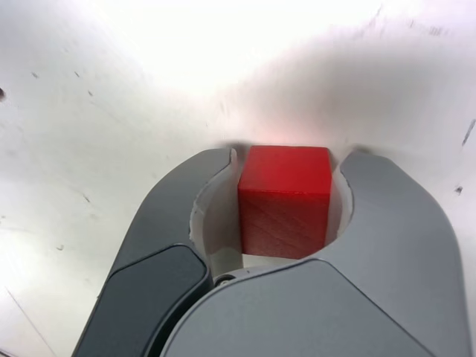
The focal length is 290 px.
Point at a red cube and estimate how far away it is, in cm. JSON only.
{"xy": [285, 181], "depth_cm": 12.3}
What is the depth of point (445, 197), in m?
0.149
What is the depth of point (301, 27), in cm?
12.2
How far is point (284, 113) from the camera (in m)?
0.144
